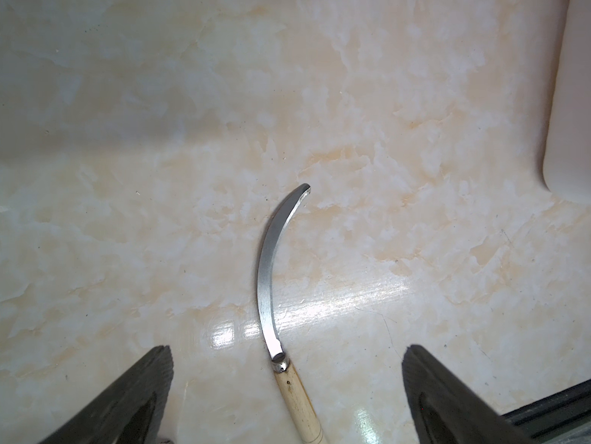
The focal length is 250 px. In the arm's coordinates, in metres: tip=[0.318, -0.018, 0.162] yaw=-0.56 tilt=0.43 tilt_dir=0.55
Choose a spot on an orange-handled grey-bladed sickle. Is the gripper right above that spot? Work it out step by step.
Orange-handled grey-bladed sickle: pixel (293, 391)
Spot straight below the gripper: (252, 259)
Gap right in the picture ~ 0.036 m
Gap up in the picture ~ -0.117 m
Picture right, in the arm's axes = (cos(yaw), sin(yaw)) = (cos(-0.56), sin(-0.56)) = (0.847, -0.531)
Picture up, in the arm's axes = (-sin(yaw), cos(yaw)) = (0.531, 0.847)
Move = gap right * picture right + gap up * picture up = 0.036 * (0.847, -0.531) + (-0.117) * (0.531, 0.847) = (-0.032, -0.118) m
Target = tip + move = (0.318, -0.018) + (-0.032, -0.118) = (0.286, -0.136) m
Distance to move = sqrt((-0.032)**2 + (-0.118)**2) = 0.122 m
Lined up (within 0.02 m)? 0.122 >= 0.02, so no
